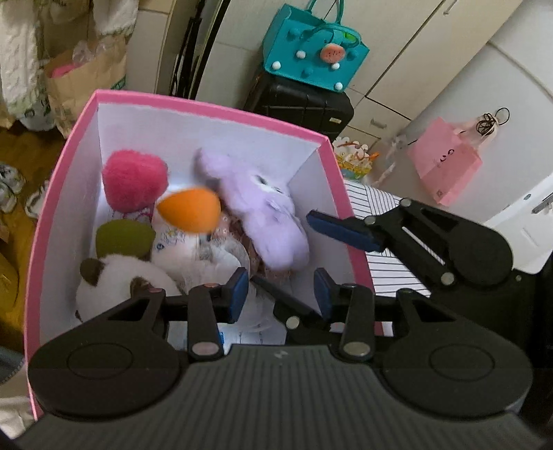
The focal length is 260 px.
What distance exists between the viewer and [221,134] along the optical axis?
0.196 metres

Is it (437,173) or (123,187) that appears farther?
(437,173)

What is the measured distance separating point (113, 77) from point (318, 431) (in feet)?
3.189

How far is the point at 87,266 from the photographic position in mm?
117

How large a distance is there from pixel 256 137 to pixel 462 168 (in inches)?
35.73

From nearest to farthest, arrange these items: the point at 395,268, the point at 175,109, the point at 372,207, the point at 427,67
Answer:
the point at 175,109 → the point at 395,268 → the point at 372,207 → the point at 427,67

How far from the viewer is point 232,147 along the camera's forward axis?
0.212 m

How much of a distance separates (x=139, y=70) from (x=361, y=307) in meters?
1.153

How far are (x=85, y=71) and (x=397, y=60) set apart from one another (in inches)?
43.13

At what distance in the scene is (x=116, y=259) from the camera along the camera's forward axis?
130 mm

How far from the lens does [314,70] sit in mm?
693

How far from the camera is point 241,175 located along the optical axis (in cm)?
20.8

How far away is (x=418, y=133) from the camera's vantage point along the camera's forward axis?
3.546ft

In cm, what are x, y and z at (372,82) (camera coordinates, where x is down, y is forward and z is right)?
(-54.0, 91.2, 38.4)

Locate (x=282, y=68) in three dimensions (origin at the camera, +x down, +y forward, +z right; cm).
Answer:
(-42.7, 67.6, 1.2)

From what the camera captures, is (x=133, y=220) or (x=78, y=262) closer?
(x=78, y=262)

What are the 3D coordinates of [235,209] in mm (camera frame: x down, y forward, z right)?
(-3, 191, -32)

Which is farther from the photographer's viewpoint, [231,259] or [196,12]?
[196,12]

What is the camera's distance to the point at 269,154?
225 millimetres

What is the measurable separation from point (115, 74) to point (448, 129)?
1264 millimetres

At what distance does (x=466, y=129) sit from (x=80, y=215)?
115.9 cm

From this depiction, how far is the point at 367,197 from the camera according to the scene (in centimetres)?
38.3

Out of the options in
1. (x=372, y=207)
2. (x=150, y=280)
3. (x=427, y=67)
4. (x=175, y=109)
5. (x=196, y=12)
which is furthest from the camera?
(x=427, y=67)
